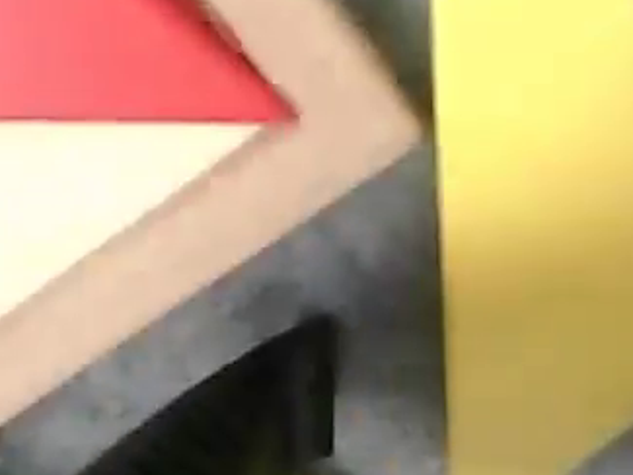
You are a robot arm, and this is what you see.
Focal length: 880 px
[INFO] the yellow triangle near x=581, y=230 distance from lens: 95 mm
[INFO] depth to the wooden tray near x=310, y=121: 91 mm
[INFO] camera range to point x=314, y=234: 108 mm
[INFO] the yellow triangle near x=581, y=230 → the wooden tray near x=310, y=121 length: 32 mm
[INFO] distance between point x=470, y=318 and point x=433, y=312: 11 mm
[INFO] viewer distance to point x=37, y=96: 90 mm
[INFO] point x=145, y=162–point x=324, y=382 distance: 35 mm
